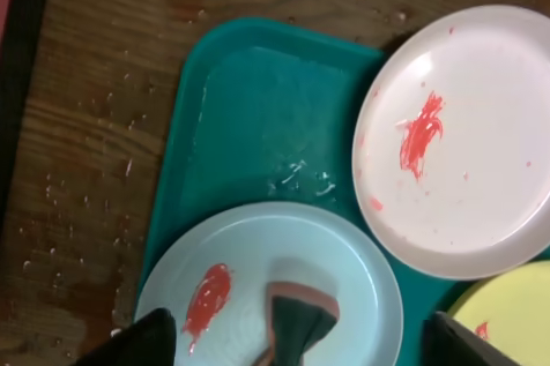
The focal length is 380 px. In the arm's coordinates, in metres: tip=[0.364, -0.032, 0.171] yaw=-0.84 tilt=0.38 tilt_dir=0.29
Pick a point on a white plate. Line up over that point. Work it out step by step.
White plate: pixel (468, 206)
Going straight down, the gripper lands at: (257, 218)
Offset right in the image ≈ 0.161 m
Offset up in the image ≈ 0.007 m
Image right, in the arm's axes = (cos(yaw), sin(yaw)) = (cos(-0.84), sin(-0.84)) = (0.667, -0.745)
Image up, in the arm's axes = (-sin(yaw), cos(yaw)) = (0.745, 0.667)
Move = offset right × image right + offset up × image up = 0.161 × (0.667, -0.745) + 0.007 × (0.745, 0.667) = (0.113, -0.115) m
New position = tip + move = (0.364, -0.032) + (0.113, -0.115) = (0.477, -0.147) m
Distance to move = √(0.113² + (-0.115)²) = 0.161 m
Lined up to begin with (within 0.02 m)? 0.161 ≥ 0.02, so no
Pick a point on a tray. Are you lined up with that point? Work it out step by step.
Tray: pixel (276, 79)
Going straight down, the gripper lands at: (257, 218)
Offset right in the image ≈ 0.014 m
Offset up in the image ≈ 0.095 m
Image right, in the arm's axes = (cos(yaw), sin(yaw)) = (cos(-0.84), sin(-0.84)) = (0.667, -0.745)
Image up, in the arm's axes = (-sin(yaw), cos(yaw)) = (0.745, 0.667)
Move = offset right × image right + offset up × image up = 0.014 × (0.667, -0.745) + 0.095 × (0.745, 0.667) = (0.080, 0.053) m
New position = tip + move = (0.364, -0.032) + (0.080, 0.053) = (0.444, 0.021) m
Distance to move = √(0.080² + 0.053²) = 0.096 m
Lined up (within 0.02 m)? 0.096 ≥ 0.02, so no
